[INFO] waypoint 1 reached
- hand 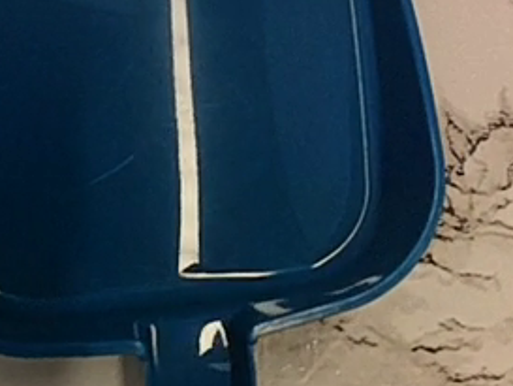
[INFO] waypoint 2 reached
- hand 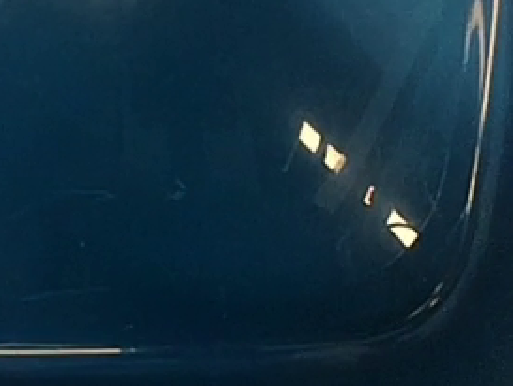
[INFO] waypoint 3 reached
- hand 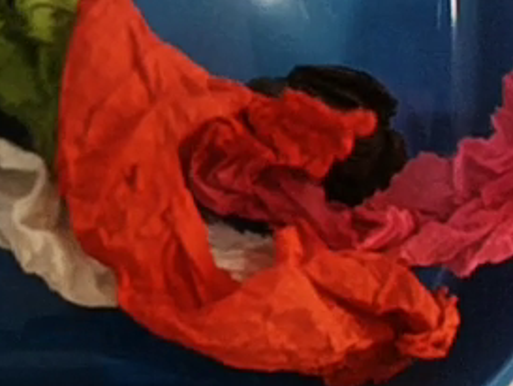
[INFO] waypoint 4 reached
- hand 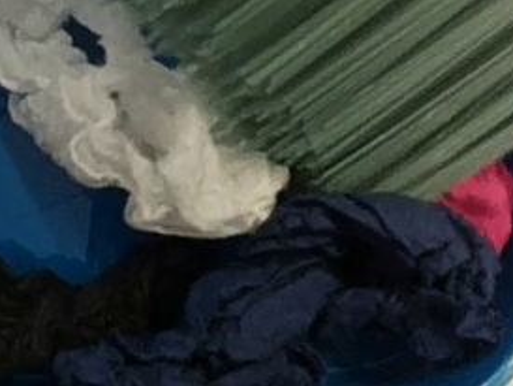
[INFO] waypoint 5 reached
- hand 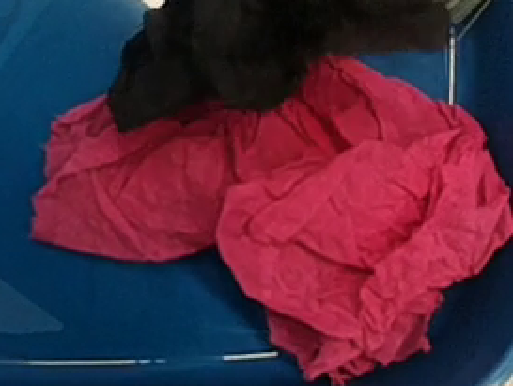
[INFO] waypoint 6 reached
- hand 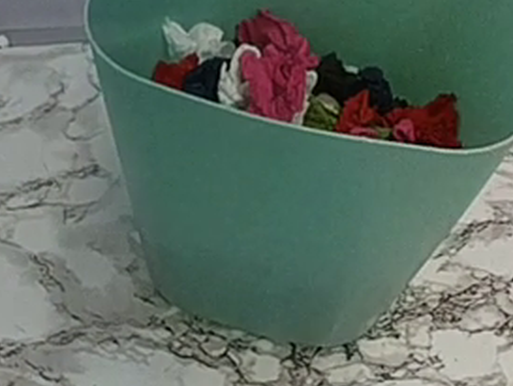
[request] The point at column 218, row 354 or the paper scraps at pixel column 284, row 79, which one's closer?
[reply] paper scraps at pixel column 284, row 79
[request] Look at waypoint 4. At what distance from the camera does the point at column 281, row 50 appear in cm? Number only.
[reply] 7.0
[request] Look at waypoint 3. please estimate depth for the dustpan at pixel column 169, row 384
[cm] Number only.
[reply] 8.9
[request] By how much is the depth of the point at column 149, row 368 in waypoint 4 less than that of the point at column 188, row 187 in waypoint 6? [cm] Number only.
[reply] 21.5
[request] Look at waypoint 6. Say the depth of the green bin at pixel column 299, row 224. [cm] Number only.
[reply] 29.1
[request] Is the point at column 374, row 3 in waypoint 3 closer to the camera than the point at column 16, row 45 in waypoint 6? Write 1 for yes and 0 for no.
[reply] 1
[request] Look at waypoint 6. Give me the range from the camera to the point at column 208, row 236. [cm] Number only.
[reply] 32.9
